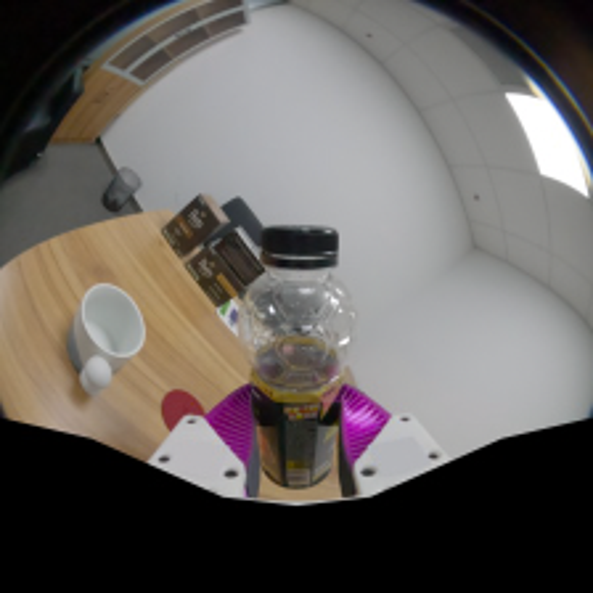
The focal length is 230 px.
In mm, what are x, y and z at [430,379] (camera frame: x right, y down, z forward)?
(912, 584, 1327)

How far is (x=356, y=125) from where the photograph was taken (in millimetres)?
1422

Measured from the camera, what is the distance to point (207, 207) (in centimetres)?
49.8

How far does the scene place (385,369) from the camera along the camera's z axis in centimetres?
166.5

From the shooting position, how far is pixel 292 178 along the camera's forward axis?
1570mm

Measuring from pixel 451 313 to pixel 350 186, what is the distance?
1316 millimetres

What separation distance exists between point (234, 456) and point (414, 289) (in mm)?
2267

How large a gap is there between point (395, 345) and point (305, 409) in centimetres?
189.6

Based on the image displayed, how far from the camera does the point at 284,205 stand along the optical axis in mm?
1642

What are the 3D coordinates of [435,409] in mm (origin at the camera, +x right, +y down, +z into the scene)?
(870, 720, 1134)

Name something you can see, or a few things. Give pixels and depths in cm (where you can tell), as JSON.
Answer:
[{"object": "clear plastic bottle", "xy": [295, 340]}, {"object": "wooden table", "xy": [80, 279]}, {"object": "white cup", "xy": [109, 321], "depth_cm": 21.5}]

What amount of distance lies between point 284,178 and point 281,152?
0.215m

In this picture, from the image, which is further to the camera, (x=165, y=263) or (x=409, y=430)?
(x=165, y=263)

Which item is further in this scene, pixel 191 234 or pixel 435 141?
pixel 435 141

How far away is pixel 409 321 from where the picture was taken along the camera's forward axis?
1.867m

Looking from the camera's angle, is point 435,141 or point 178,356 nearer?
point 178,356

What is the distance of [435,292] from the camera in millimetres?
1902

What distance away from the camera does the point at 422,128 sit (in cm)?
143.0
